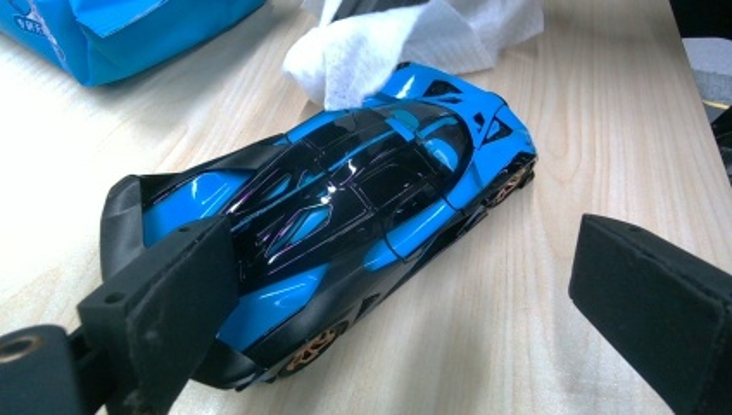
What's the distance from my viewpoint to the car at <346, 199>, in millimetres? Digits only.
107
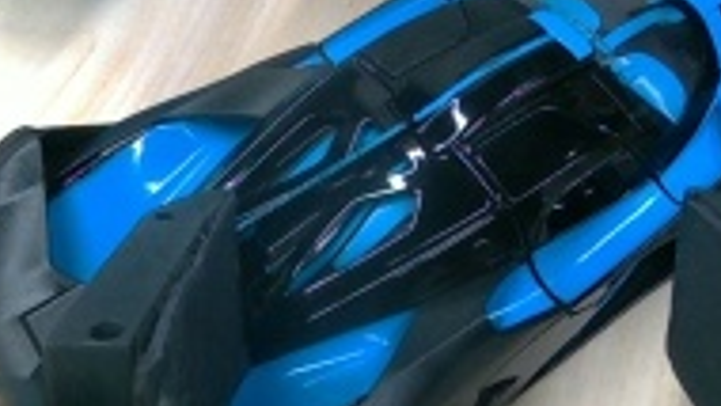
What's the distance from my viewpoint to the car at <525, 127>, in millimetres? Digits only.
116
